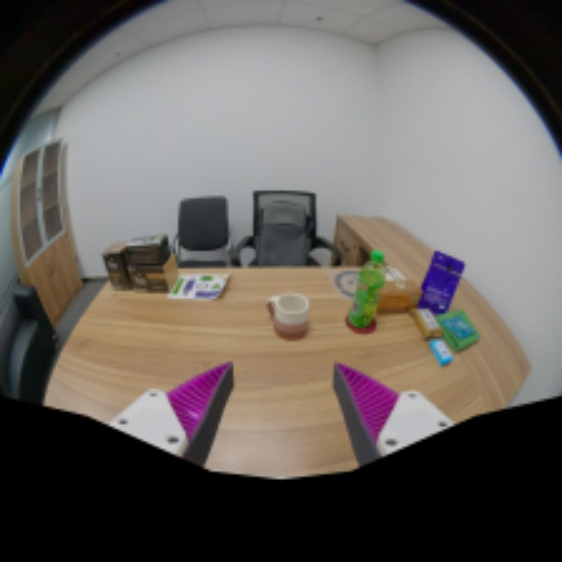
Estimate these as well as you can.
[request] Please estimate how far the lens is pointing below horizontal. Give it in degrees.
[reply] 33
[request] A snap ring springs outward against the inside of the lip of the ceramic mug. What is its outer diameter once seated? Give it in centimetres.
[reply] 6.4
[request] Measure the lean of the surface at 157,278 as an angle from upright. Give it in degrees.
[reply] 1
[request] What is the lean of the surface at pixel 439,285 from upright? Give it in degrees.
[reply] 11
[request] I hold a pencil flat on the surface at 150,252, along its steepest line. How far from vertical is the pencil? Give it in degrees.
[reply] 4
